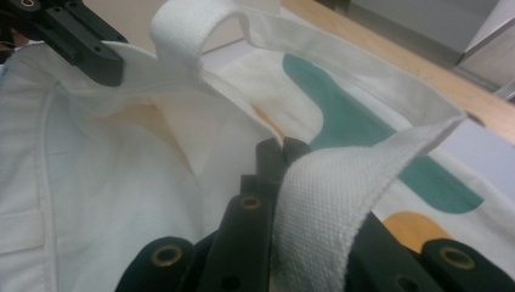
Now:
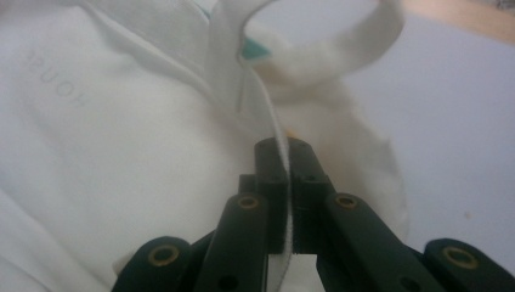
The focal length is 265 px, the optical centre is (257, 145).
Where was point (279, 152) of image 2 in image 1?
moved
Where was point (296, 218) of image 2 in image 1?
moved
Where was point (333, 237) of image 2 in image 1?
on the gripper
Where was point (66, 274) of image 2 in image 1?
out of view
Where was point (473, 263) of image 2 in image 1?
on the gripper
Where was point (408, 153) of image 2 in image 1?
out of view
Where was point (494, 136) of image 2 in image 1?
out of view
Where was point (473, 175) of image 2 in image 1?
out of view
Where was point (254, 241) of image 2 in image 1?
on the gripper
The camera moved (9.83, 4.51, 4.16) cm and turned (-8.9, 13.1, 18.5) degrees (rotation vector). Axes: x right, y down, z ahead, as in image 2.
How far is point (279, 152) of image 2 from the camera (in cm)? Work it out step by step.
In image 1: it moved, so can't triangulate
Estimated depth ≈ 9.8 cm
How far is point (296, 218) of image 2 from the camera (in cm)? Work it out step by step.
In image 1: it moved, so can't triangulate
Estimated depth ≈ 7.9 cm
